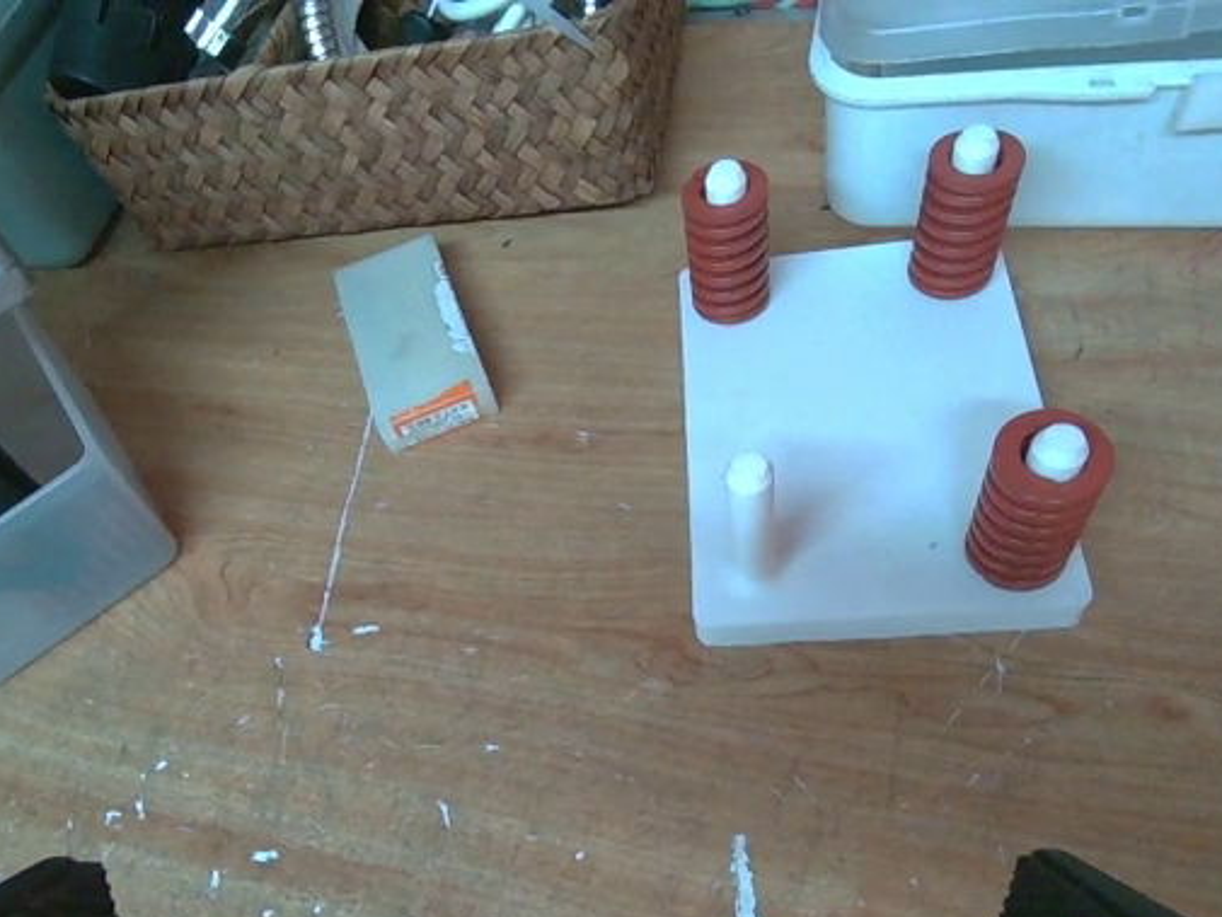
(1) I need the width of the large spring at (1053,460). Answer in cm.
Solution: About 3.0 cm.
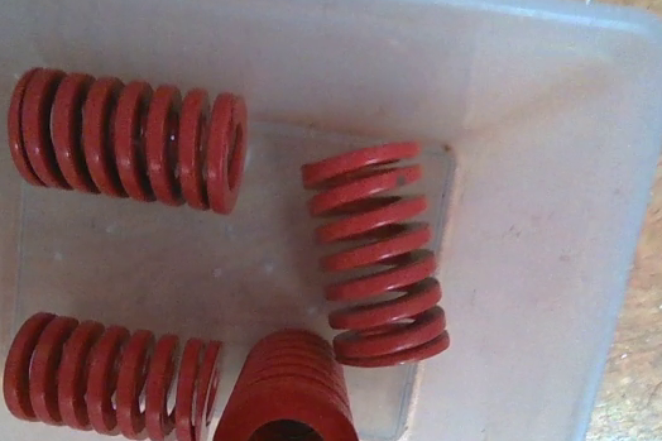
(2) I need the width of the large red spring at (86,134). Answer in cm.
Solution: About 2.7 cm.
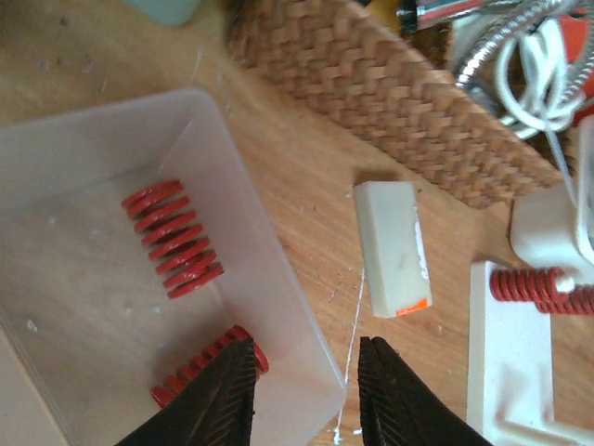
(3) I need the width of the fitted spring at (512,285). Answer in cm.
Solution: About 2.7 cm.
